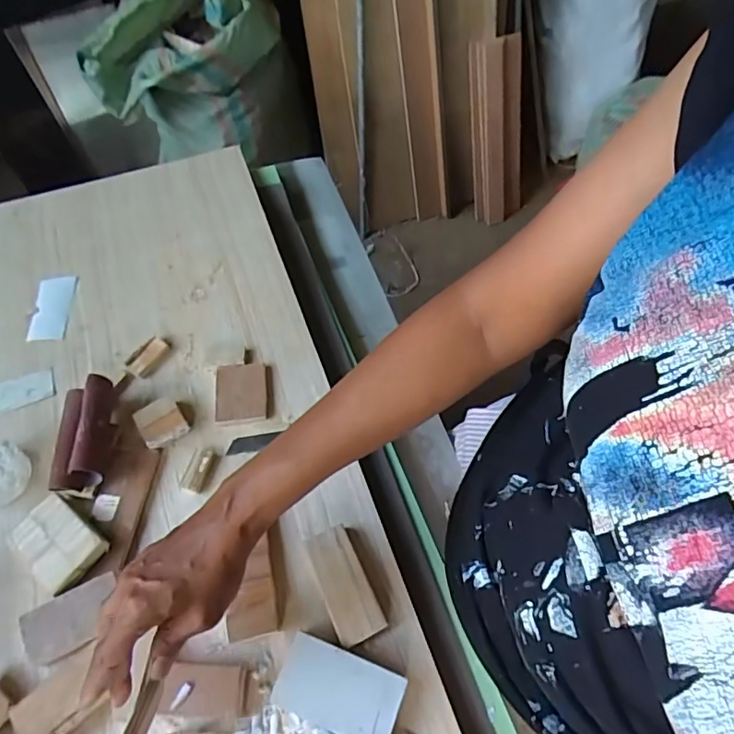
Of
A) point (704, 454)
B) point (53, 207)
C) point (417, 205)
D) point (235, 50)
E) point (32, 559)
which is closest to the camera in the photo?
point (704, 454)

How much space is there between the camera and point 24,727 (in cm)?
39.1

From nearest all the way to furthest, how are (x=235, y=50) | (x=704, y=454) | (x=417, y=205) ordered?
1. (x=704, y=454)
2. (x=235, y=50)
3. (x=417, y=205)

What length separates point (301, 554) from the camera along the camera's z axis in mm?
457

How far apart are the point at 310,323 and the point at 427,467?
0.211 meters

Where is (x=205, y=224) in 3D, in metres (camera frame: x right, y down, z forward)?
(-0.203, -0.179, 0.663)

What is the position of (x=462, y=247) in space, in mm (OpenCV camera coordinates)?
(298, -373, 1651)

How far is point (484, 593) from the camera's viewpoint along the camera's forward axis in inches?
13.73

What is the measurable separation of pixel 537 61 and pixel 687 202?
1906 mm

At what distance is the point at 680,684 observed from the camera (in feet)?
0.579

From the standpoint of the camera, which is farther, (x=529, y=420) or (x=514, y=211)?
(x=514, y=211)

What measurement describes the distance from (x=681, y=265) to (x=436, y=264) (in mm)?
1438

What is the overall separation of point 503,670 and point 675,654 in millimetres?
193

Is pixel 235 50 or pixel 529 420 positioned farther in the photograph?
pixel 235 50

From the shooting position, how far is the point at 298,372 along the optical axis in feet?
1.816

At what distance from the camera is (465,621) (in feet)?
1.235

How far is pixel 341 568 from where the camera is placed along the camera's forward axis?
1.447ft

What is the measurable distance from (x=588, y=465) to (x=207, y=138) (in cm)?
140.8

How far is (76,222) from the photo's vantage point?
2.165 feet

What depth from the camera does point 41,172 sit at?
1825mm

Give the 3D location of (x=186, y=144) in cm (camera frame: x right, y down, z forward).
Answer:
(-48.0, -59.3, 140.9)

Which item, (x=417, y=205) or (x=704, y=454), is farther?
(x=417, y=205)

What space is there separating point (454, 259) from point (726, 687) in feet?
5.002
